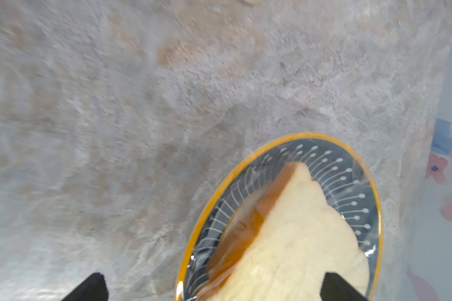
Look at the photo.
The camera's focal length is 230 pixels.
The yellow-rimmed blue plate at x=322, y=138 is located 14cm from the end effector's fingertips.
